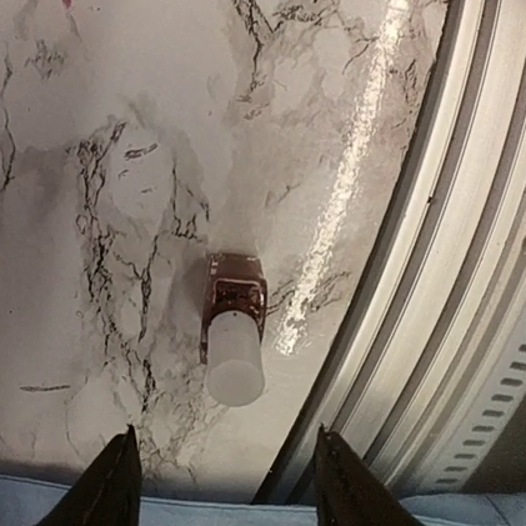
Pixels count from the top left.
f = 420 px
Before I pick it up, is the white cap wider than 3 cm? True or false?

False

Work out how far the white cap is from the camera's viewpoint.

10.7 cm or so.

